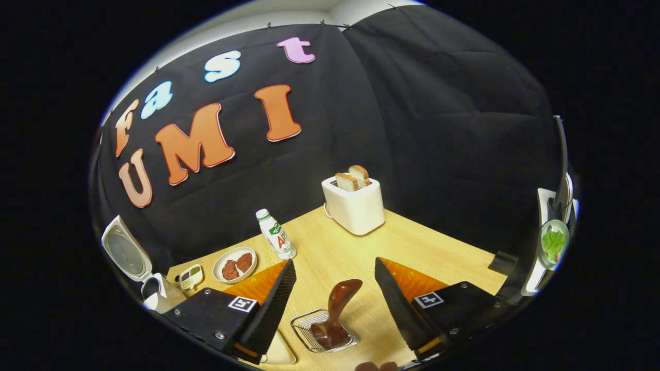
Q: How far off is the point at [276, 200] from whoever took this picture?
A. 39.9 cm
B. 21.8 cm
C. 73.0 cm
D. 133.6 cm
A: C.
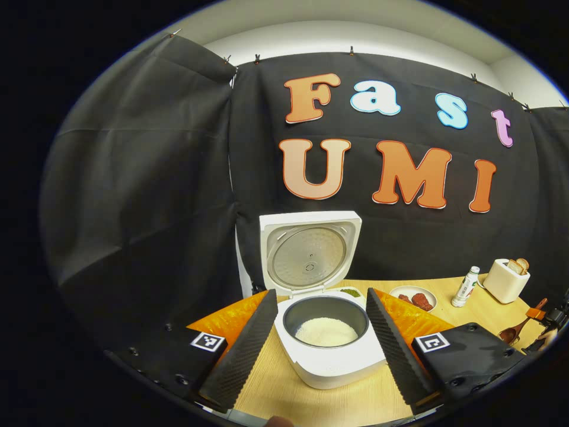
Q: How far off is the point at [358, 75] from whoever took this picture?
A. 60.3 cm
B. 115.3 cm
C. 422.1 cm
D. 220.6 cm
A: A.
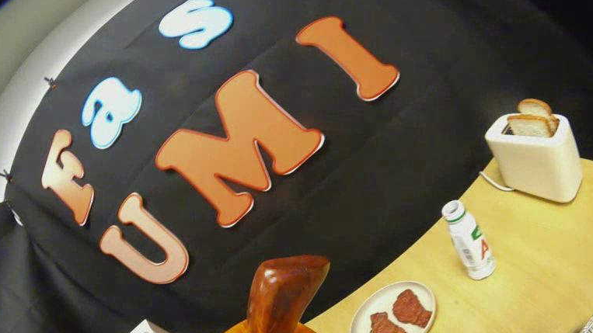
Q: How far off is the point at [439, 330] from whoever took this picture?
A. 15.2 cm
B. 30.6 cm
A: B.
